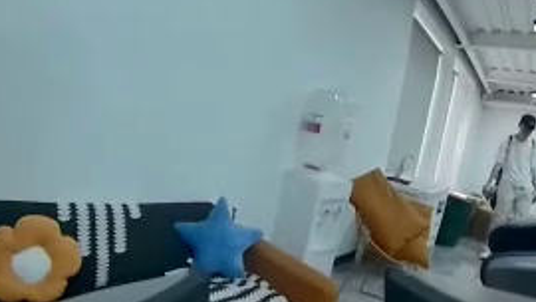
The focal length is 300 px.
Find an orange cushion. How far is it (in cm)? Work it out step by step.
Location: (386, 213)
Edges: (353, 180), (408, 240)
Apparent size = √((408 - 353)² + (240 - 180)²) = 81 px
Physical size ≈ 44.6 cm
Depth = focal length · physical size / apparent size = 300 · 44.6 / 81 = 165.2 cm
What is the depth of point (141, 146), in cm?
104.6
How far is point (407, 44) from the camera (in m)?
2.50
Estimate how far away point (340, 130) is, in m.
1.53
